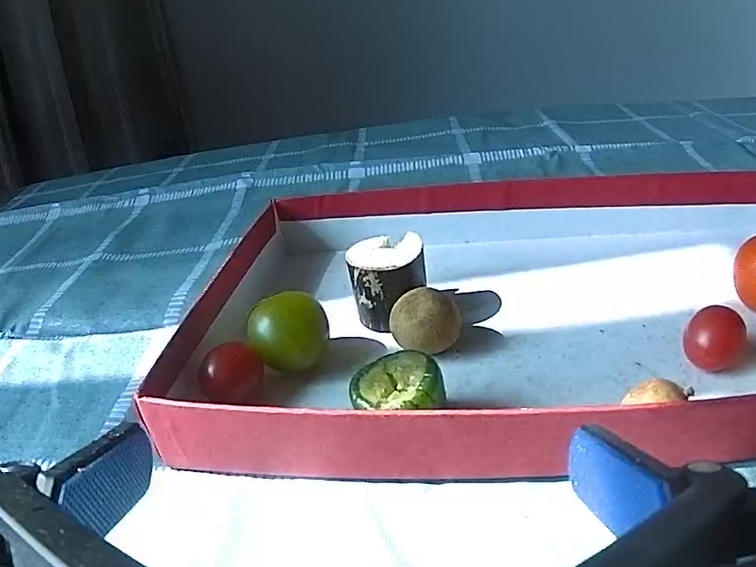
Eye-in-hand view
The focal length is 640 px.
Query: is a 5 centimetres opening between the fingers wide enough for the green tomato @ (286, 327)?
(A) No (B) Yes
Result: B
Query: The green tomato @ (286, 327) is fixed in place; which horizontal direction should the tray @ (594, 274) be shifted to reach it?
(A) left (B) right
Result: A
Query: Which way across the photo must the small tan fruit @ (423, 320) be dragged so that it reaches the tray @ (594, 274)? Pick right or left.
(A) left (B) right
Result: B
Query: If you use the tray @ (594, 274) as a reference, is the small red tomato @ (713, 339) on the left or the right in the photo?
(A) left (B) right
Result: B
